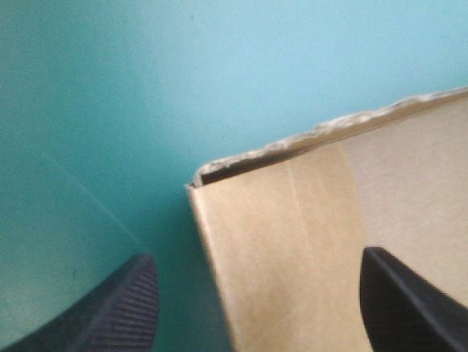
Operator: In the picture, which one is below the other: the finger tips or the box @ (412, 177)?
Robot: The finger tips appear below the box @ (412, 177) in the picture.
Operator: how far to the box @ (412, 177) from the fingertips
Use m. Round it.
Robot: The distance separating the box from the fingertips is 0.14 meters.
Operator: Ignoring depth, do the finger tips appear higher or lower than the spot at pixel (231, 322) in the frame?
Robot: In the frame, the finger tips appear higher than the spot at pixel (231, 322).
